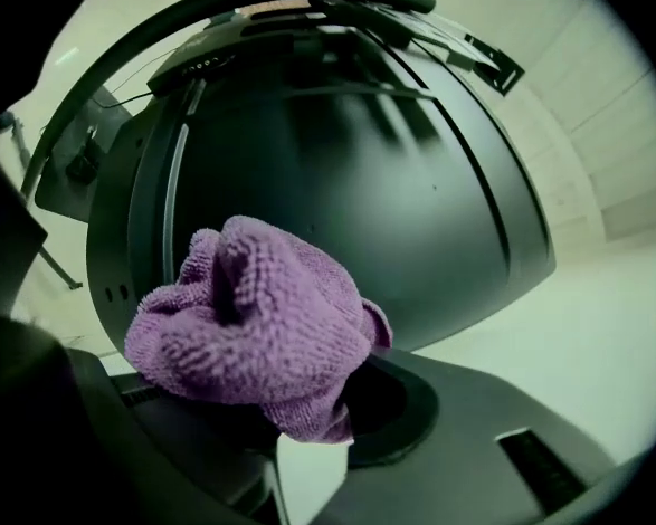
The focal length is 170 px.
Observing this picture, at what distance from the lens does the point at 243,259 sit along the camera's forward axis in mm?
57

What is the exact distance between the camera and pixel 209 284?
0.061 meters

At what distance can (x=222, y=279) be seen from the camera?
60 mm

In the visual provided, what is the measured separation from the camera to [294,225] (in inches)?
13.14

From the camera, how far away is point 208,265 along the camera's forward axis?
0.063 m

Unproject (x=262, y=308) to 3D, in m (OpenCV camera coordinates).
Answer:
(-0.022, 0.016, 0.054)

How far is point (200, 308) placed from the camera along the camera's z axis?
57 mm

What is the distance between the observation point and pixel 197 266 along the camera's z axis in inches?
2.45

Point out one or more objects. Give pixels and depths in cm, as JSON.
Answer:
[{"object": "cloth", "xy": [252, 325], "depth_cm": 5.3}]

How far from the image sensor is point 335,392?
0.070 meters
